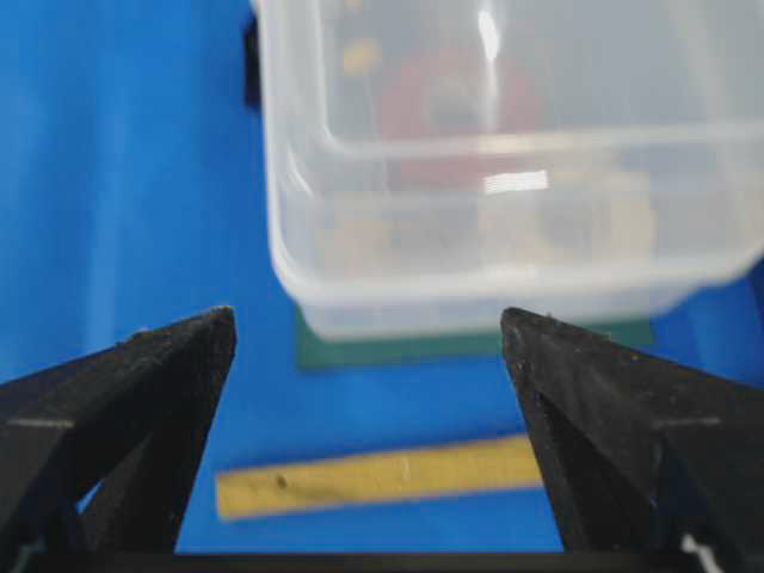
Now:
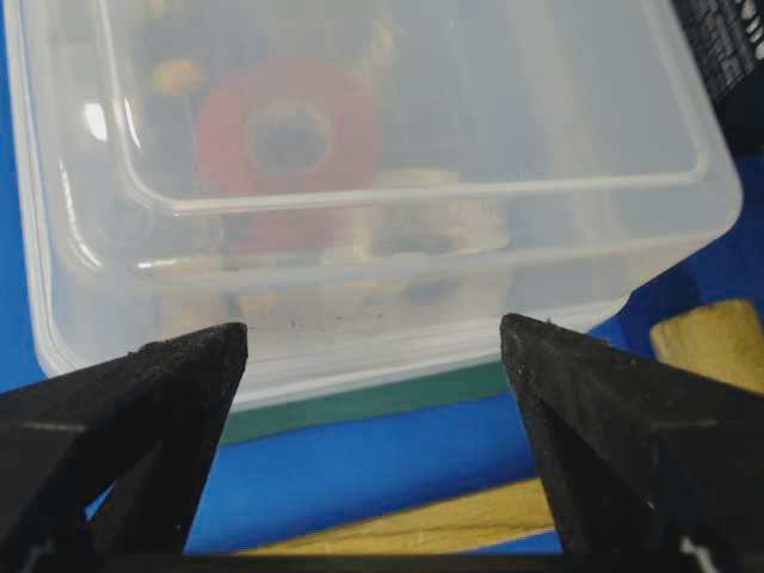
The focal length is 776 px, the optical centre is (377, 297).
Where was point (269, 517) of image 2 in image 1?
[395, 417]
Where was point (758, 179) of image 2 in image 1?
out of view
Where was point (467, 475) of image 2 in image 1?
hidden
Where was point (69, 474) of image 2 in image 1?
on the gripper
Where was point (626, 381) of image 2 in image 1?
on the gripper
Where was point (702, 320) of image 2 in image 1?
out of view
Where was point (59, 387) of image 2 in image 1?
on the gripper
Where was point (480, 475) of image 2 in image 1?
hidden
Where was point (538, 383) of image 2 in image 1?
on the gripper
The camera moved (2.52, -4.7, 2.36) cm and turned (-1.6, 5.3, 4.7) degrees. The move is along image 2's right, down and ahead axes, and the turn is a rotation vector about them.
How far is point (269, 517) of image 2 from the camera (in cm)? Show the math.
Same point in image 1: (395, 417)
Lens distortion: small
With the camera's turn undone = (395, 417) rotated by (1.6, -5.3, -4.7) degrees = (332, 396)
Shift in y = 396 − 517 = -121 px
Pixels from centre = 396 − 297 = 99 px
Depth = (focal length × move down − pixels from centre × move ahead) / shift = (776 × (-4.7) − 99 × 2.36) / (-121) = (-3647.2 − 233.64) / (-121) = -3880.84 / (-121) = 32.1 cm
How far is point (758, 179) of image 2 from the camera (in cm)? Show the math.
Same point in image 1: out of view, so can't triangulate
Depth by eye ≈ 34.9 cm
